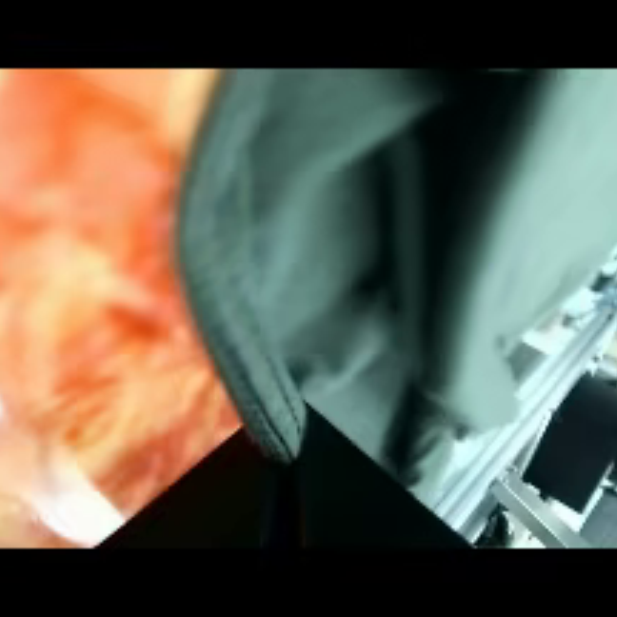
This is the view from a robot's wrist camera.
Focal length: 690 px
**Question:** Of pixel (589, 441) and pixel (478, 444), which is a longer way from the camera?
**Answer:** pixel (589, 441)

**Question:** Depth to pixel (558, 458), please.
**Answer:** Looks like 73.5 cm.

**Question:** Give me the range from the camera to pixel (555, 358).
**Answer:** The camera is 70.9 cm from pixel (555, 358).

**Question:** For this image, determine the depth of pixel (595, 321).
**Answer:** Roughly 81.7 cm from the viewpoint.

